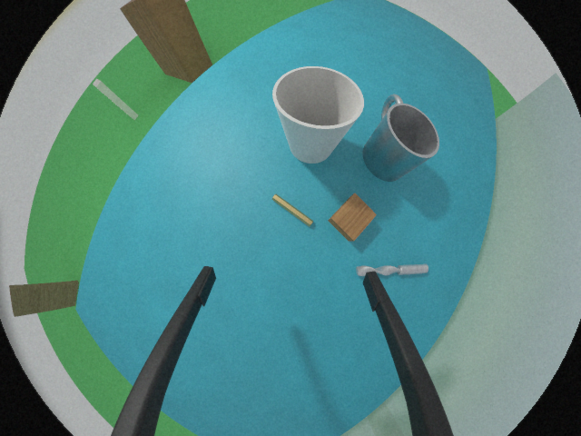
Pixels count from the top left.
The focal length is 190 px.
1. How far does the hand need to go straight ahead to be even with the mug near (x=388, y=149)?
a: 0.133 meters
b: 0.189 meters
c: 0.093 meters
d: 0.269 meters
c: 0.093 meters
2. If the hand keeps moving straight where it points, how far until the fingertips are level with the drill bit near (x=391, y=270)?
a: 0.119 meters
b: 0.032 meters
c: 0.228 meters
d: 0.062 meters
d: 0.062 meters
3. Where does the mug near (x=388, y=149) sit laterally compared with the fingertips?
a: 0.099 meters to the right
b: 0.099 meters to the left
a: 0.099 meters to the right
4. Please estimate how far the driver bit near (x=292, y=210) lies ahead of the gripper tips along its pointing axis.
a: 0.016 meters
b: 0.030 meters
c: 0.056 meters
d: 0.105 meters
d: 0.105 meters
5. What is the lateral distance, with direction, from the gripper tips to the block near (x=352, y=217)?
a: 0.066 meters to the right
b: 0.066 meters to the left
a: 0.066 meters to the right
6. The spot at pixel (x=198, y=140), left or right of the fingertips, and how much?
a: 0.135 meters to the left
b: 0.135 meters to the right
a: 0.135 meters to the left
